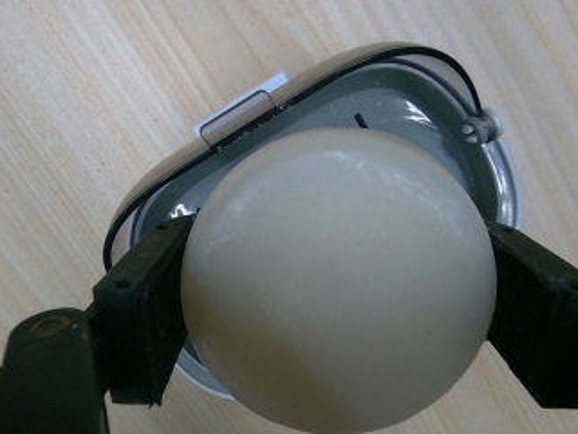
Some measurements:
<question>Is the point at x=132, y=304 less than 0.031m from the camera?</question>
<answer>no</answer>
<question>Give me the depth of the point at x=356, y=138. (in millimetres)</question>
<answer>75mm</answer>
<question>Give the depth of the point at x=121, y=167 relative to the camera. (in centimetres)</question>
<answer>17.0cm</answer>
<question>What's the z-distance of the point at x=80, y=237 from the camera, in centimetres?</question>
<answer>17.6cm</answer>
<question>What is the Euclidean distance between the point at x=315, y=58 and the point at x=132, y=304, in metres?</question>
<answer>0.129m</answer>
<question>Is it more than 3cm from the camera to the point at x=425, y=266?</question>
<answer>yes</answer>
